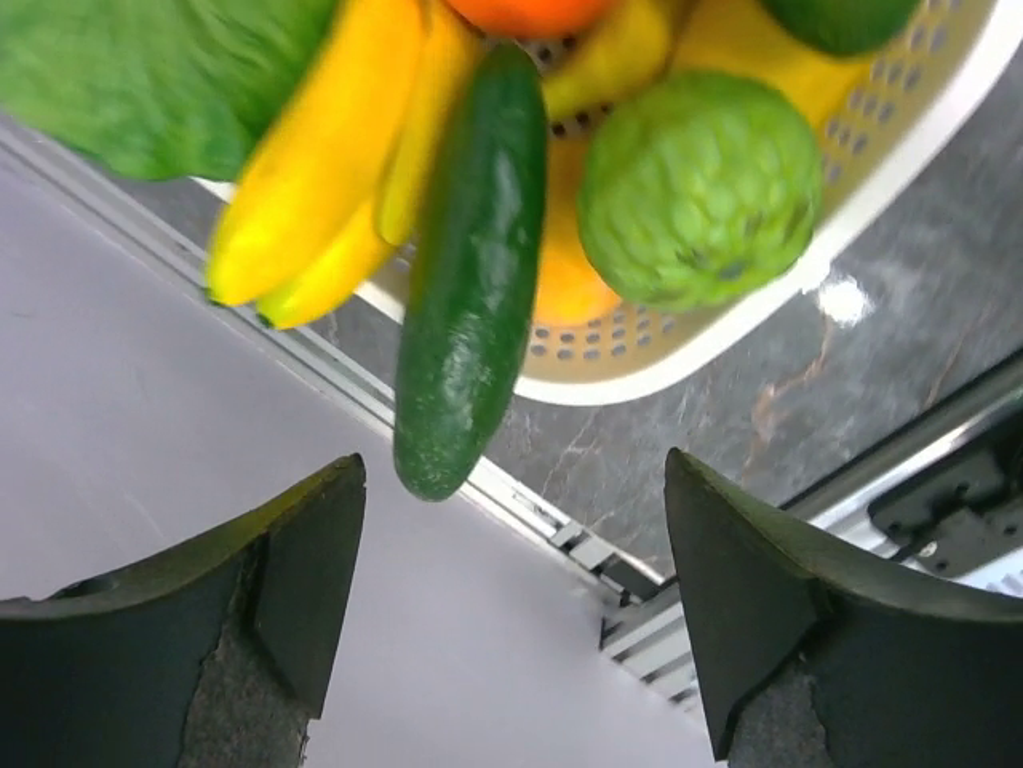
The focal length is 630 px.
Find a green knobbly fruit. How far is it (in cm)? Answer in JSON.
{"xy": [700, 191], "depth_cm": 17.1}
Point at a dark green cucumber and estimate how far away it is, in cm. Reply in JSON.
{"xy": [481, 228], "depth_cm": 21.1}
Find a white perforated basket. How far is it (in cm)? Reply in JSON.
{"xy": [929, 80], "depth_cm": 18.8}
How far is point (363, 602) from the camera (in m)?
0.37
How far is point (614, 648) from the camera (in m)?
0.47
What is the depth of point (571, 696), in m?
0.43
